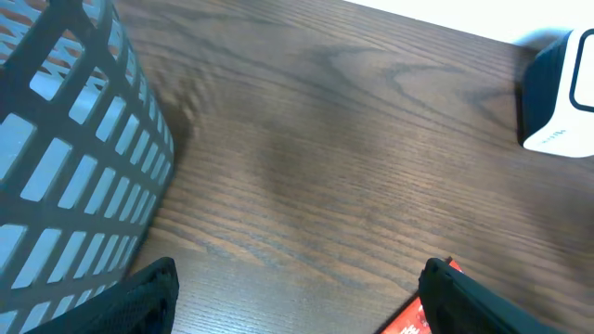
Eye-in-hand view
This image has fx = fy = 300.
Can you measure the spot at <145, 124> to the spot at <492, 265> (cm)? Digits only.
35.8

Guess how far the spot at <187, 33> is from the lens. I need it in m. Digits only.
0.369

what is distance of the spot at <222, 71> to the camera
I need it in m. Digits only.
0.358

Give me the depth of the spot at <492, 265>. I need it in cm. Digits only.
32.0

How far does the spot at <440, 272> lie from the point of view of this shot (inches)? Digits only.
3.3

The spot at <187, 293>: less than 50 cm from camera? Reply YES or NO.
YES.

